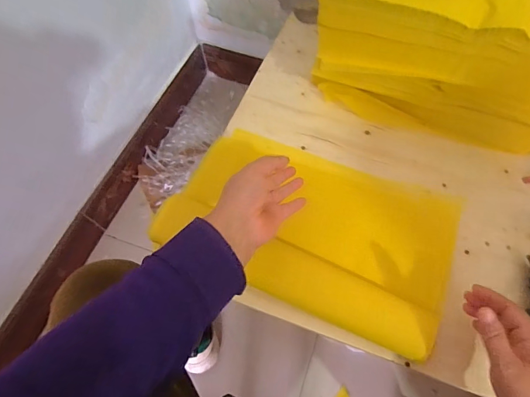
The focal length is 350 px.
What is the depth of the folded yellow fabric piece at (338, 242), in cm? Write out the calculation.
Opposite edges: (165, 200), (438, 326)
Physical size ≈ 40.2 cm
Size in pixels = √((438 − 165)² + (326 − 200)²) = 301 px
Depth = focal length × physical size ÷ size in pixels = 350 × 40.2 ÷ 301 = 46.7 cm
